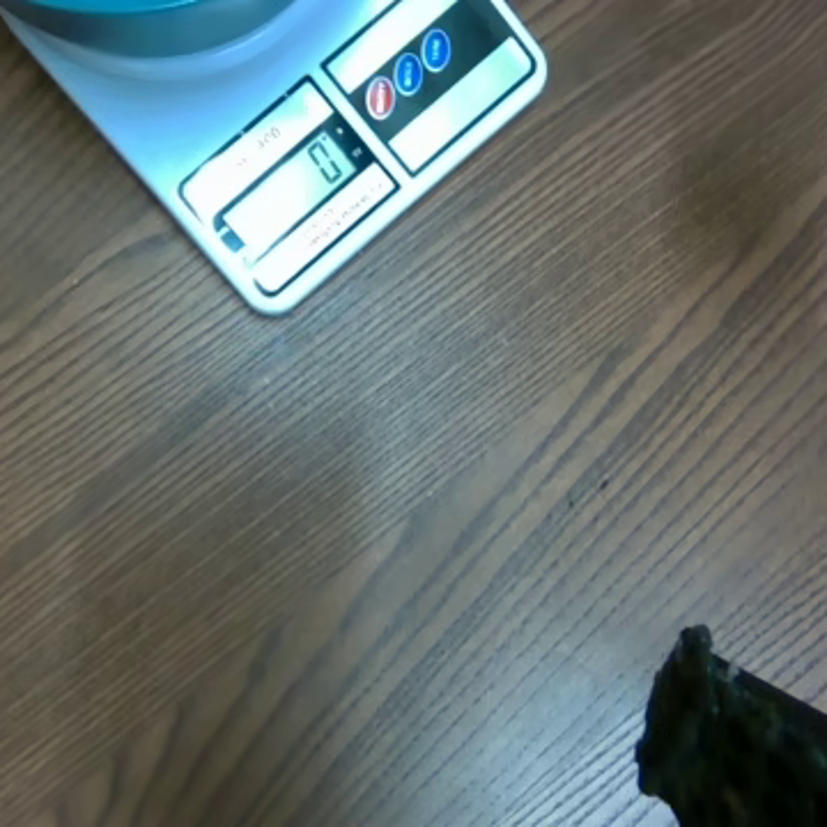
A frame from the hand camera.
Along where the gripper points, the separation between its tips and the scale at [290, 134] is 9 inches.
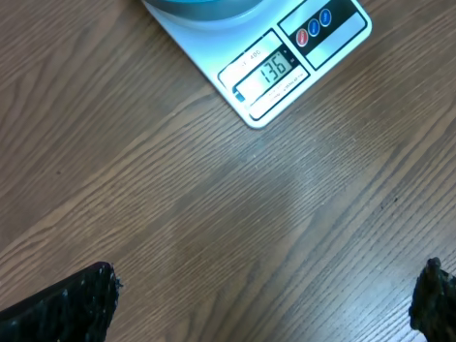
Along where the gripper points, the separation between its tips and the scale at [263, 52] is 9 inches.
